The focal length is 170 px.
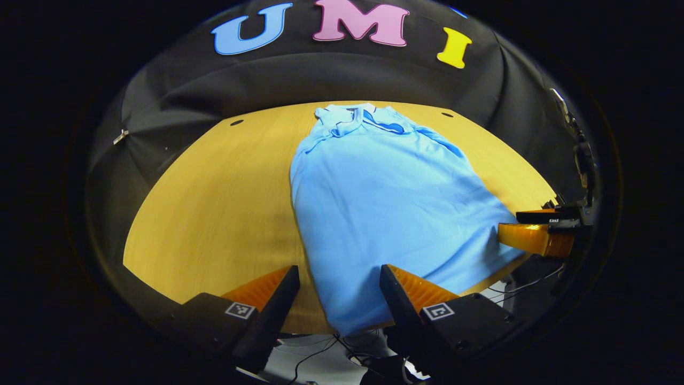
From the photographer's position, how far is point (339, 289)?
0.439ft

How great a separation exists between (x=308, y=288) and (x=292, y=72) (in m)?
0.679

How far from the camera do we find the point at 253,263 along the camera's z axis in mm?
152

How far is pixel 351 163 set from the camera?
0.265 metres

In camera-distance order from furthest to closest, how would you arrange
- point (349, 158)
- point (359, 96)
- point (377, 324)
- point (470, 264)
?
point (359, 96)
point (349, 158)
point (470, 264)
point (377, 324)

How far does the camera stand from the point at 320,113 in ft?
1.501

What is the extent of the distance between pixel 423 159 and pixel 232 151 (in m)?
0.403

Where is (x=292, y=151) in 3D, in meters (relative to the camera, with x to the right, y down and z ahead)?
(-0.093, -0.099, 0.307)

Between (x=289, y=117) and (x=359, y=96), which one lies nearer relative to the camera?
(x=289, y=117)

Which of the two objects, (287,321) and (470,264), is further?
(470,264)

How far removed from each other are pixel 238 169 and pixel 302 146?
132mm

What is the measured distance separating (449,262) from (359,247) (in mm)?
102

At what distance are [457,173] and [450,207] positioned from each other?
9.2 centimetres

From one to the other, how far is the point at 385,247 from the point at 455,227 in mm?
98

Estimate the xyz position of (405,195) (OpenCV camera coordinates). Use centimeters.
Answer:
(8.5, -0.1, 21.5)

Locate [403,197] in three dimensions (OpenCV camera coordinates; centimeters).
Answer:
(8.2, 0.1, 21.4)

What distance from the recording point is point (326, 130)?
34.3 cm

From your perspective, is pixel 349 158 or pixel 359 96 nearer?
pixel 349 158

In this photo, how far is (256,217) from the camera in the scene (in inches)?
7.71

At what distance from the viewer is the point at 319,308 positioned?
122 mm

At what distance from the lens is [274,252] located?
0.533ft

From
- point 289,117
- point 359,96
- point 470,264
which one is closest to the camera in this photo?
point 470,264

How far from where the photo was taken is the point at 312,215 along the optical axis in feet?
0.637
